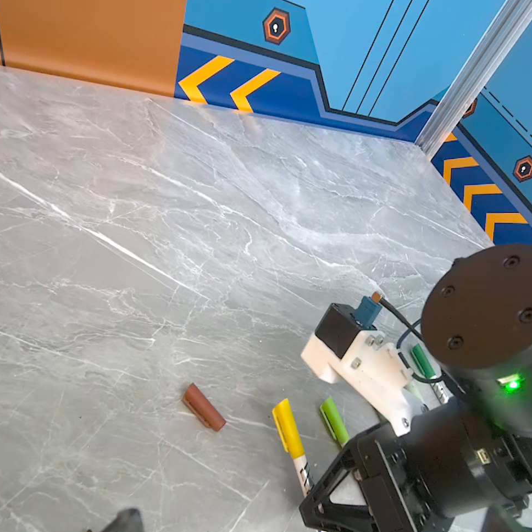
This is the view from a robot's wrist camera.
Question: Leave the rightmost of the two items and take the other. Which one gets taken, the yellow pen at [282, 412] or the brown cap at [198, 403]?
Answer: The brown cap

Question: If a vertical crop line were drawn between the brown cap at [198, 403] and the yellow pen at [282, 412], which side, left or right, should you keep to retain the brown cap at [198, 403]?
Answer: Left

